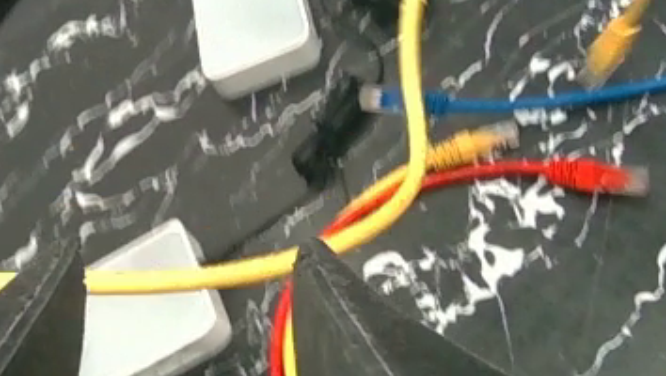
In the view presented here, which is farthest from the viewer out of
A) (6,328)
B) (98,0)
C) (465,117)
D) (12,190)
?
(98,0)

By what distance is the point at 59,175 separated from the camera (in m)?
0.512

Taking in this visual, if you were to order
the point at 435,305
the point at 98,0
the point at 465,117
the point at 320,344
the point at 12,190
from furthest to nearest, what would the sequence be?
the point at 98,0 → the point at 12,190 → the point at 465,117 → the point at 435,305 → the point at 320,344

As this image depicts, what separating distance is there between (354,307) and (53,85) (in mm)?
502

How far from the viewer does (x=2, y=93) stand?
0.573m

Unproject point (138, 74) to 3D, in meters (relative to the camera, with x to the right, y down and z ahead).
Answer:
(-0.132, -0.077, 0.537)

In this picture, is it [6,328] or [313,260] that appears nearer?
[6,328]

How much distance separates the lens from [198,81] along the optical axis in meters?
0.515

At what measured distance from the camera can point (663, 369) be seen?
35.4 cm

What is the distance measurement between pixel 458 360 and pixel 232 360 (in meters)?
0.330

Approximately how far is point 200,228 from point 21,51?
0.245m

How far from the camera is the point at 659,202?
38.8 centimetres

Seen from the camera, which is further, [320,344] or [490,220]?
[490,220]

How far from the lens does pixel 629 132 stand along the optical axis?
0.410 meters

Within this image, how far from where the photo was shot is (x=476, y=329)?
0.383m

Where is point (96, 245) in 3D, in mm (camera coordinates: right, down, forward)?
(-141, 35, 474)

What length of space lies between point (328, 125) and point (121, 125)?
15.0 centimetres

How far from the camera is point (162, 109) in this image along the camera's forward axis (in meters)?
0.513

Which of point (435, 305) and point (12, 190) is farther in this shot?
point (12, 190)

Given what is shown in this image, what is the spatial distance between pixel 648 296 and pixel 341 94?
0.183 m

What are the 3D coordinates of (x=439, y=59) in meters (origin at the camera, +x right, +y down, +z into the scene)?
(0.057, -0.072, 0.465)

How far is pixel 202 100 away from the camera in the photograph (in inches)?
19.94

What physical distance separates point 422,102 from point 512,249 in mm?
92
